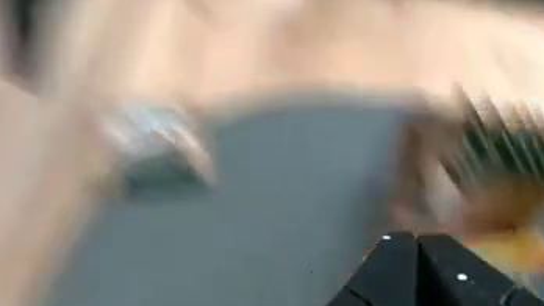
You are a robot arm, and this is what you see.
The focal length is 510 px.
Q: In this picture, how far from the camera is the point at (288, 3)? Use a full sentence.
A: The camera sees the point at (288, 3) at a depth of 46.6 cm.
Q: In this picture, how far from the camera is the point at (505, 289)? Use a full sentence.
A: The camera sees the point at (505, 289) at a depth of 7.2 cm.
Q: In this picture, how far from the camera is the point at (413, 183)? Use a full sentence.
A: The camera sees the point at (413, 183) at a depth of 27.5 cm.
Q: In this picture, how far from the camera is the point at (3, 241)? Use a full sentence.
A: The camera sees the point at (3, 241) at a depth of 26.3 cm.
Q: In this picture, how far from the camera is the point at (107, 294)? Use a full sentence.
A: The camera sees the point at (107, 294) at a depth of 24.6 cm.
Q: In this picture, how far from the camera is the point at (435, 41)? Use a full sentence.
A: The camera sees the point at (435, 41) at a depth of 45.1 cm.
